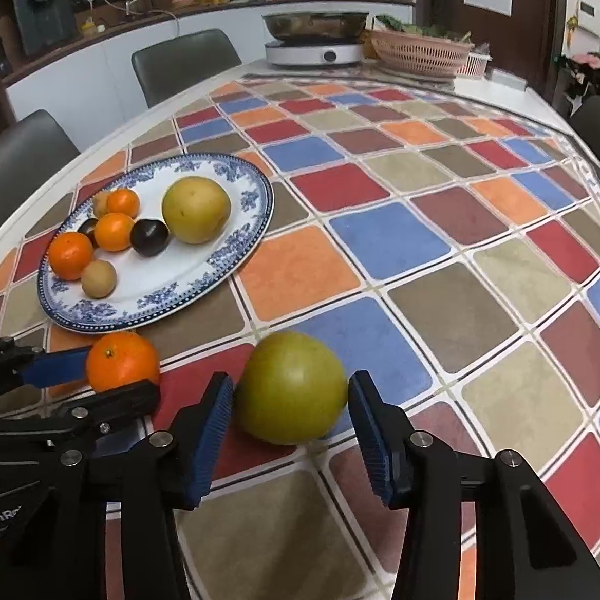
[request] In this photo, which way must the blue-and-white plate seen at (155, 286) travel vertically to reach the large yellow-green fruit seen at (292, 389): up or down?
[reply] down
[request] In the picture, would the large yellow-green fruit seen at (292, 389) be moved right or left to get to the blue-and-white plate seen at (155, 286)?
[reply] left
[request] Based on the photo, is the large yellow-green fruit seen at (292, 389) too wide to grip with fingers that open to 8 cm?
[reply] nope
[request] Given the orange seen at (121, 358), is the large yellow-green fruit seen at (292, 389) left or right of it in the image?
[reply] right
